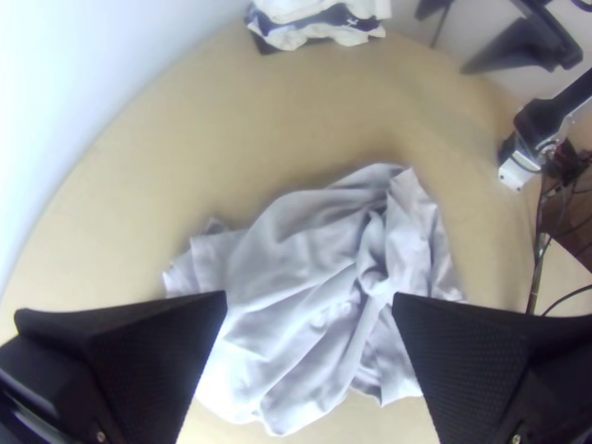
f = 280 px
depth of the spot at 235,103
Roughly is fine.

43 centimetres.

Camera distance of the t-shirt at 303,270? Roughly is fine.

25 centimetres.

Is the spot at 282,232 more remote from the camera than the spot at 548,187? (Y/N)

N.

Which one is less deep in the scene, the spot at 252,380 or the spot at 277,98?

The spot at 252,380.

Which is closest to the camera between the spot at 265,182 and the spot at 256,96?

The spot at 265,182.

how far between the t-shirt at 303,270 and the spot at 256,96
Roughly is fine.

33 centimetres.

